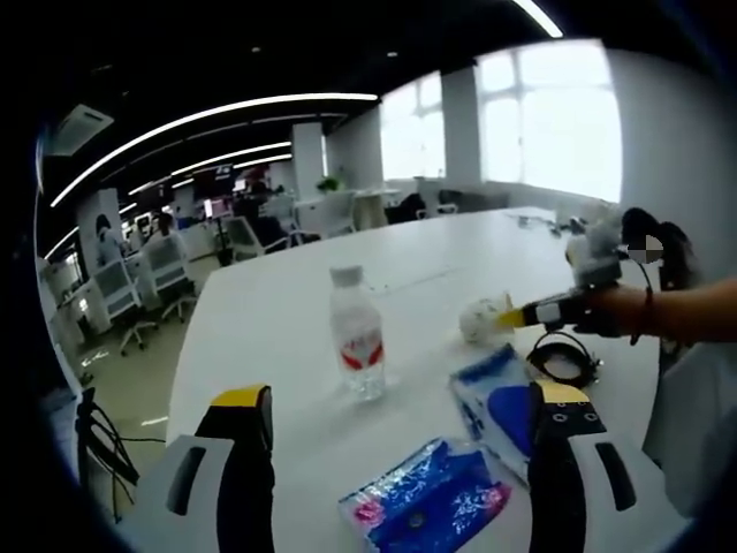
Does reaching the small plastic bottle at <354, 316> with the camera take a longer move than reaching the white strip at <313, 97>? No
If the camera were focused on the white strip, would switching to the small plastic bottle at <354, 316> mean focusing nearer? Yes
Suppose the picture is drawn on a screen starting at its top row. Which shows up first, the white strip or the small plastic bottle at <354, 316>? The white strip
